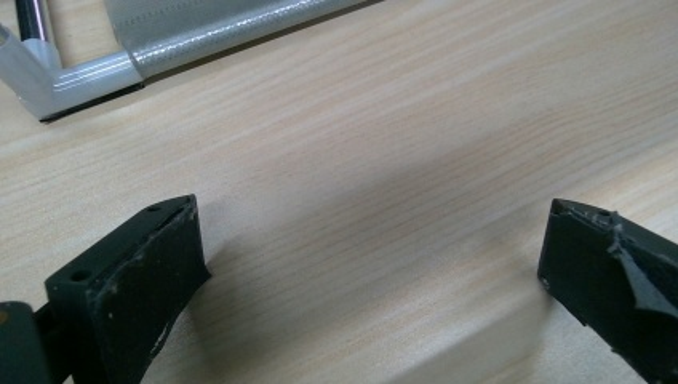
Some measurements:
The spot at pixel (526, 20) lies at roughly 14.4 centimeters from the camera.
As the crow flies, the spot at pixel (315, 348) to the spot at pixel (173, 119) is 9.0 centimeters.
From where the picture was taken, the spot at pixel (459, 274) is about 10.1 centimeters away.
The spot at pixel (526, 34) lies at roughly 14.1 centimeters from the camera.
